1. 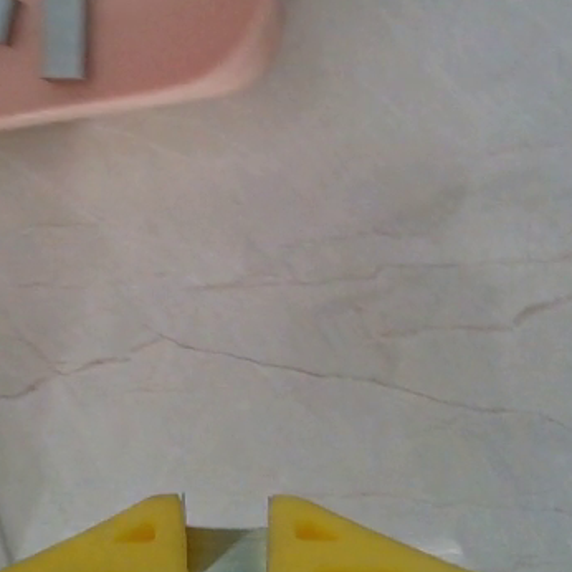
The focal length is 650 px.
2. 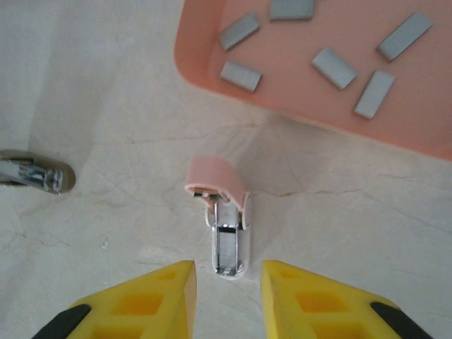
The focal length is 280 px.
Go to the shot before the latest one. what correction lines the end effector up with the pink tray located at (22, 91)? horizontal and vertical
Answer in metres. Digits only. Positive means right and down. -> [-0.055, -0.043]
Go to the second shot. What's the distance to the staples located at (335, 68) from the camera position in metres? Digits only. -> 0.172
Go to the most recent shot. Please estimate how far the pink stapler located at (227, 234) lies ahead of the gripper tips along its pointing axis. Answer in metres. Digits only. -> 0.081
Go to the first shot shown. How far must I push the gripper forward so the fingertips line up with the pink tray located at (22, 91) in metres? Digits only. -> 0.118
